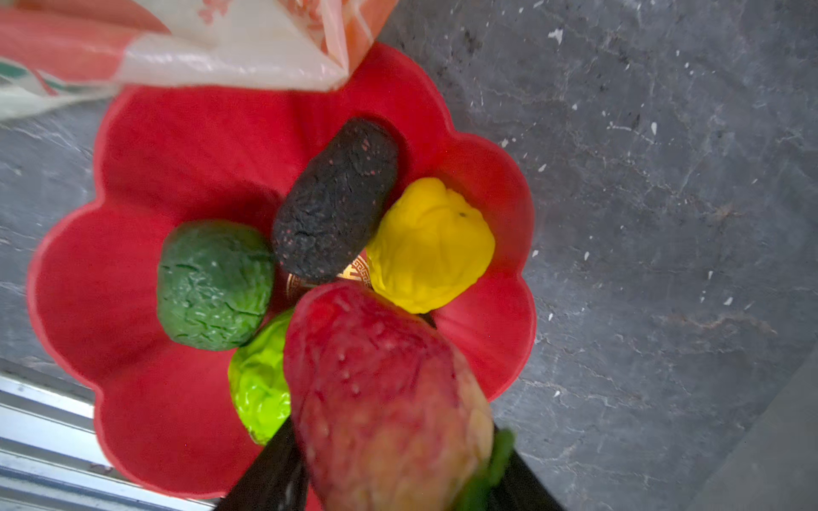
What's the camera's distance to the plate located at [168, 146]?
5 in
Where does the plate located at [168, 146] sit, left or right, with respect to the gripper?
left
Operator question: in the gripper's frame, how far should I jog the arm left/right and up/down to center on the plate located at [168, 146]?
left by 4 in / up by 3 in
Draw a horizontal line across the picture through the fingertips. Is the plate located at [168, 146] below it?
no
